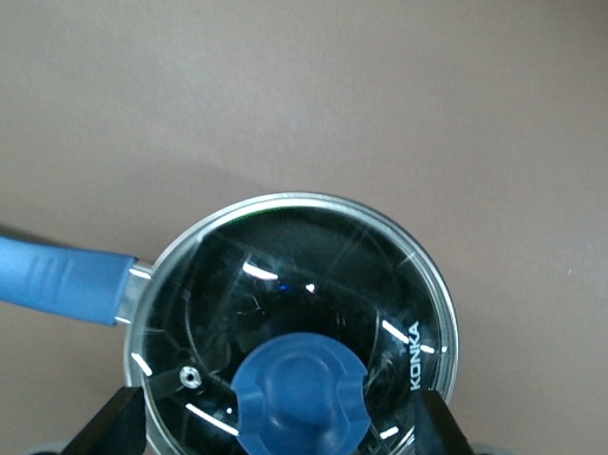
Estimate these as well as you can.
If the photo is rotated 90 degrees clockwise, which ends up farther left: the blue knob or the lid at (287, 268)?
the blue knob
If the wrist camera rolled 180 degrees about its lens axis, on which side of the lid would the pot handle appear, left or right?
right
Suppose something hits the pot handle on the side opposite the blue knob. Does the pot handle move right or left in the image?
right
